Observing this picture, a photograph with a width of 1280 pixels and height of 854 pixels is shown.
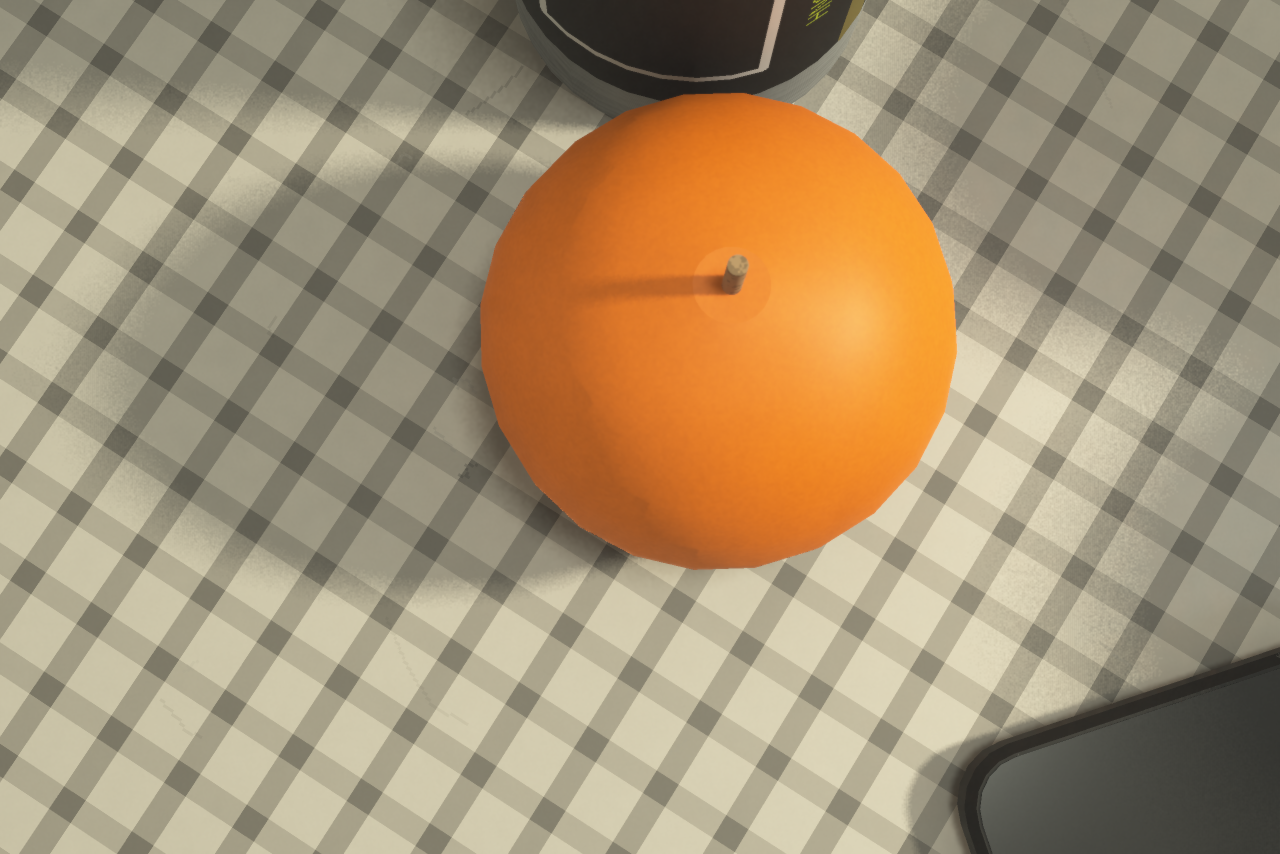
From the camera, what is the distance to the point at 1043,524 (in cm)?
24.0

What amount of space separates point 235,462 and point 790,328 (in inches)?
4.05

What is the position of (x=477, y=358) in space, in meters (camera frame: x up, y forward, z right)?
(0.011, 0.243, -0.026)

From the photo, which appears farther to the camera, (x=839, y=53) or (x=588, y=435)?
(x=839, y=53)

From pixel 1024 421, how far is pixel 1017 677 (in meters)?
0.041

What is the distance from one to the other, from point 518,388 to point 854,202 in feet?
0.161

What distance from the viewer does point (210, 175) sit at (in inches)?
9.71

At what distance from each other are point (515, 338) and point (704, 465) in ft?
0.098

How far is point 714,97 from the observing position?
202 mm

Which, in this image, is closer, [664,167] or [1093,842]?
[664,167]

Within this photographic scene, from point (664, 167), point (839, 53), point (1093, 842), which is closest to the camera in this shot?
point (664, 167)

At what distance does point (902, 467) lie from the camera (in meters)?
0.199

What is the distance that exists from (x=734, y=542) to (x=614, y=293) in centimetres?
3.7

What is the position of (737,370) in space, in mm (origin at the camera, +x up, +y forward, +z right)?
(7, 182, 12)

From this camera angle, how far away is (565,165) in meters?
0.199

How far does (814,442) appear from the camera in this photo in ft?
0.609

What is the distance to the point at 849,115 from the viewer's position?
0.249 metres

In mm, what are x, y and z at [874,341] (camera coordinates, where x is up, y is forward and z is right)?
(11, 186, 29)

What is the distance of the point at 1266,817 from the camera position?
226 mm

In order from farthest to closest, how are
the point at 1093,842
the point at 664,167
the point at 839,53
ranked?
the point at 839,53, the point at 1093,842, the point at 664,167

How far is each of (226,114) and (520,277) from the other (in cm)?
8.3

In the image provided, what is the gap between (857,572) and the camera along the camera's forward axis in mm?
239
